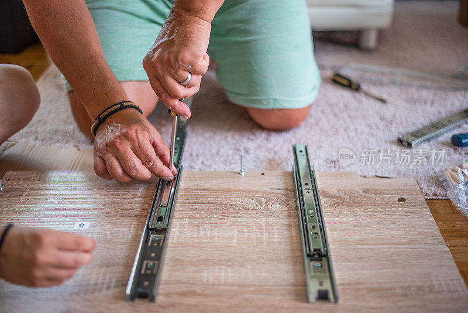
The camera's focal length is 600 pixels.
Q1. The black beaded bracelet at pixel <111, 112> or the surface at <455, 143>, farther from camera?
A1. Farther: the surface at <455, 143>

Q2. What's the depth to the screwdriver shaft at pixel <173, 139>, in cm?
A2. Approximately 81.1 cm.

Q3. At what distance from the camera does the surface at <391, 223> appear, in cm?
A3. About 73.1 cm.

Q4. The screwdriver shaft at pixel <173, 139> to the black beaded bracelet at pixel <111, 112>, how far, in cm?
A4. My estimate is 10.0 cm.

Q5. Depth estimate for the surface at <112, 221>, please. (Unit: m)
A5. Roughly 0.741 m from the viewpoint.

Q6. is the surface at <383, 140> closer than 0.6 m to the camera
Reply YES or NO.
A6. NO

